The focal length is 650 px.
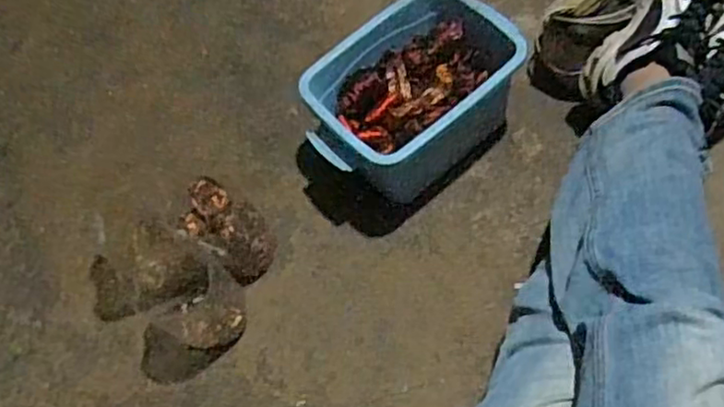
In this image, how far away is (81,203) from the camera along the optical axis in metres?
1.01

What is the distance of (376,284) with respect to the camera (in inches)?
34.87

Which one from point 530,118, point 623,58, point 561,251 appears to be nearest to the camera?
point 561,251

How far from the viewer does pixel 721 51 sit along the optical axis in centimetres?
75.6

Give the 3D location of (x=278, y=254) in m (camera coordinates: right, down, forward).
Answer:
(-0.116, 0.071, 0.921)

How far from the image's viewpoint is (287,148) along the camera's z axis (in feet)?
3.26

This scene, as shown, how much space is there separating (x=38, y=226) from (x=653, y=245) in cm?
86.8

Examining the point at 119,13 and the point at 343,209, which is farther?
the point at 119,13

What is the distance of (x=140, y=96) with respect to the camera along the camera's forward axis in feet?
3.57

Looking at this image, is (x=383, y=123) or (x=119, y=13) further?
(x=119, y=13)

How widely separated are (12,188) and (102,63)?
0.25 metres

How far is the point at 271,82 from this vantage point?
105.8 cm

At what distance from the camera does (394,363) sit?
833 millimetres

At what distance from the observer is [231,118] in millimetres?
1037

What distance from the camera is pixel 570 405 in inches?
22.33

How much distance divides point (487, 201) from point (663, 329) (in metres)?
0.41

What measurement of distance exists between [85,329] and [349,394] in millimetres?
388

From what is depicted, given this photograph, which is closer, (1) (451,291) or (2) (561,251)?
(2) (561,251)

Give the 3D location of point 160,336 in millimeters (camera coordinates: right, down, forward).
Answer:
(-268, 178, 893)

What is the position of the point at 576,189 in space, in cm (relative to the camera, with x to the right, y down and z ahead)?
(24.5, -1.6, 72.6)

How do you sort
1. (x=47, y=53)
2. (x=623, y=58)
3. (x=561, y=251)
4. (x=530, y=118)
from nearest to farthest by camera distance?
(x=561, y=251), (x=623, y=58), (x=530, y=118), (x=47, y=53)

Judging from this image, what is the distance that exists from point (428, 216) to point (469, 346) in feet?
0.64

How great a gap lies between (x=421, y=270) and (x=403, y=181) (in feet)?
0.42
